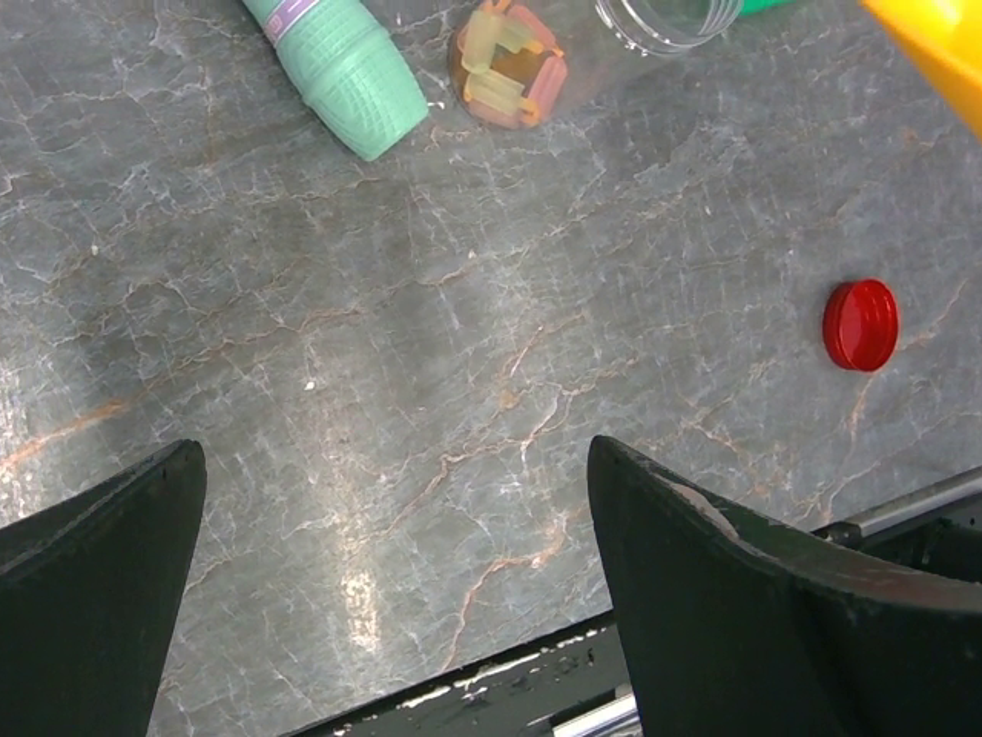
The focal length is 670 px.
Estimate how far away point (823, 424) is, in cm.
45.5
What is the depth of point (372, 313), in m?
0.32
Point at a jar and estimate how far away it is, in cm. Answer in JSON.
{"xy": [542, 52], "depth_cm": 28.6}
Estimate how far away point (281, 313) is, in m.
0.30
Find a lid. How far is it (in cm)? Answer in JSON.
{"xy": [863, 323], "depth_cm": 45.6}
